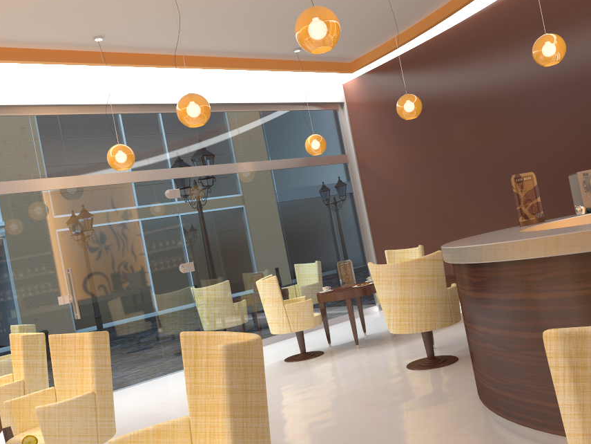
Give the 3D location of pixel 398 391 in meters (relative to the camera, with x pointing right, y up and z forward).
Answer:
(0.82, -1.35, 4.83)

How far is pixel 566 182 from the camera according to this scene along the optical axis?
6.98 m

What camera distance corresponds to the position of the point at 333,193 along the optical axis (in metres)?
9.85

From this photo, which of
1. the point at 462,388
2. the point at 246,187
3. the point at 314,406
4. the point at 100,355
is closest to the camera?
the point at 100,355

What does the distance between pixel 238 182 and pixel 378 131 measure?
245 centimetres

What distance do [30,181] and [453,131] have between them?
17.9 feet

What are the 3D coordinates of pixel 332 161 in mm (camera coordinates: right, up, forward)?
(601, 979, 9934)

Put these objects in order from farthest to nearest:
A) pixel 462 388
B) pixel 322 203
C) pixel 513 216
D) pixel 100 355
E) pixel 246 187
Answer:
1. pixel 322 203
2. pixel 246 187
3. pixel 513 216
4. pixel 462 388
5. pixel 100 355

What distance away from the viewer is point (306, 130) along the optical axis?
9.72 meters

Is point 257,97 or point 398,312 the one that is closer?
point 398,312

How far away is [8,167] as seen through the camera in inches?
279

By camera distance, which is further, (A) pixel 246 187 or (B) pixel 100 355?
(A) pixel 246 187

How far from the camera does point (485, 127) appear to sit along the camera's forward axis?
7981 mm

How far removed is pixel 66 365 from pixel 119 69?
4646 mm

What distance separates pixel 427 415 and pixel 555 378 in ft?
10.1

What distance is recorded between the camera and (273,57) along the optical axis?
8758mm

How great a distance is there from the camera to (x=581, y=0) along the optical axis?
251 inches

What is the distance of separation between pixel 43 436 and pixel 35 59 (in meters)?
4.82

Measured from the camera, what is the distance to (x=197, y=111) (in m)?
5.32

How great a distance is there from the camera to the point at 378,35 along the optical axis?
342 inches

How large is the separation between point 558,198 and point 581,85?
132 cm

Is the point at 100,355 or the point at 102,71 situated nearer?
the point at 100,355

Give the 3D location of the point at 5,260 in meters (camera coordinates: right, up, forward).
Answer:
(-3.22, -0.43, 6.93)
